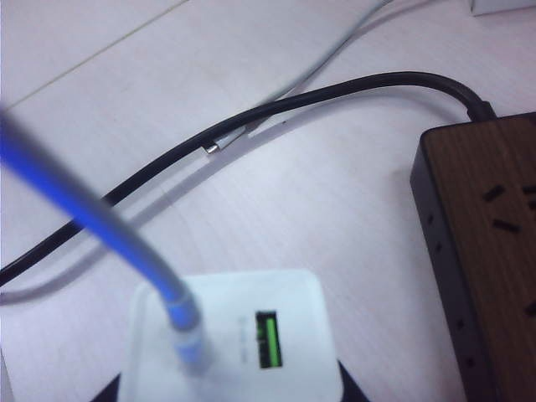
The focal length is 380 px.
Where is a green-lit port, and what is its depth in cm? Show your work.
Location: (270, 359)
Edge pixels: (265, 312), (271, 367)
Size in pixels = √((271 − 265)² + (367 − 312)²) = 55 px
True size ≈ 1.1 cm
Distance from the camera = focal length × true size / size in pixels = 380 × 1.1 / 55 = 7.6 cm
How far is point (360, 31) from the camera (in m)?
0.25
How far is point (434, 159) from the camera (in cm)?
15.4
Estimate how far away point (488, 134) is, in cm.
15.5
